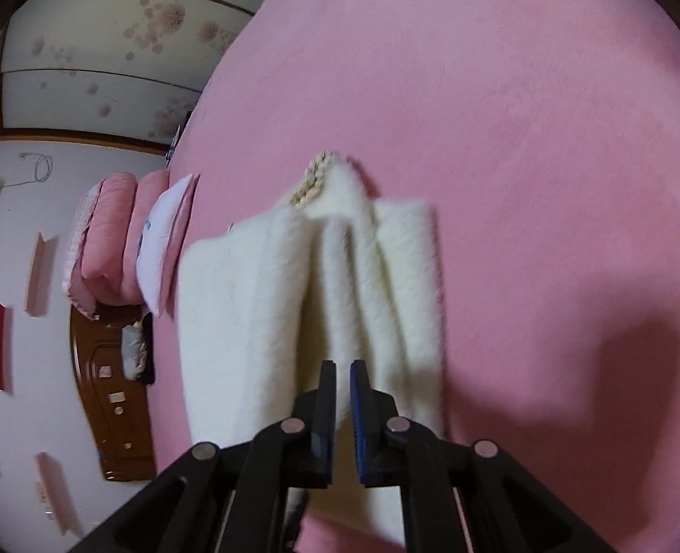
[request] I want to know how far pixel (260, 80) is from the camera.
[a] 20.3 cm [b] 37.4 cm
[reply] [b]
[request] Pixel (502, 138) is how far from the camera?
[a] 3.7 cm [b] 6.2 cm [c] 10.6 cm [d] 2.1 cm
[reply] [c]
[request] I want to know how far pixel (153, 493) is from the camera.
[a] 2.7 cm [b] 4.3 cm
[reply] [b]
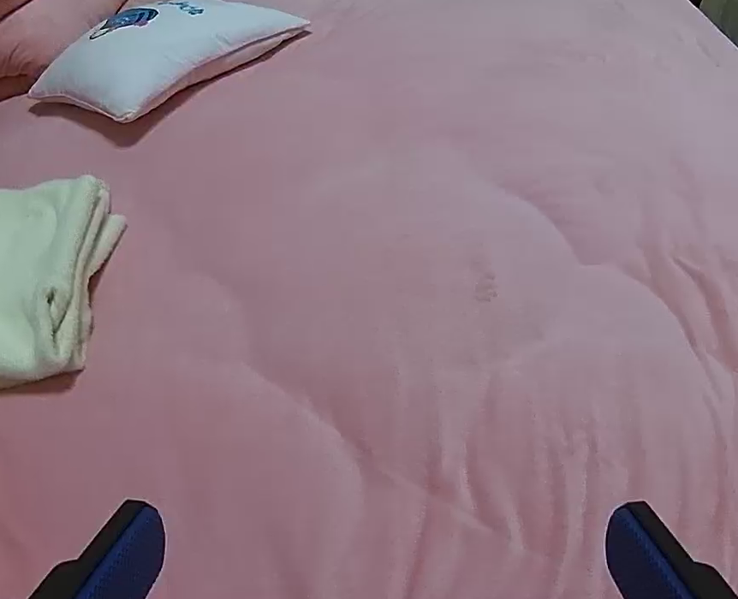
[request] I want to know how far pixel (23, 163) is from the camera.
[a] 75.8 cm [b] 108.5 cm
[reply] [a]
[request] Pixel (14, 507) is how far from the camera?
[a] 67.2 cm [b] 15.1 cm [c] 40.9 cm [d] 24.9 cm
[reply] [c]
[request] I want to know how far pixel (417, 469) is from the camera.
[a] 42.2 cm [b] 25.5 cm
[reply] [a]
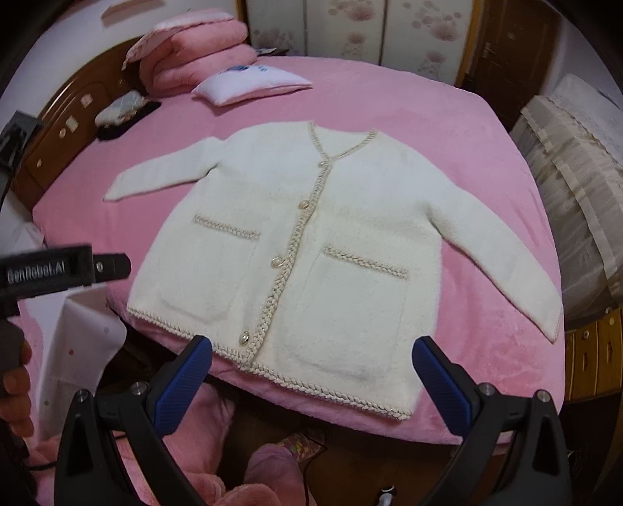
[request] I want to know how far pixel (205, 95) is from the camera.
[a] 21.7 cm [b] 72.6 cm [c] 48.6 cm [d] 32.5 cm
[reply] [b]
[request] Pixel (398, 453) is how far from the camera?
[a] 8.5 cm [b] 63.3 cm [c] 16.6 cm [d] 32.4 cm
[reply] [b]
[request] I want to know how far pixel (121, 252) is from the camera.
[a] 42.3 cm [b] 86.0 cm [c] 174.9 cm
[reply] [a]
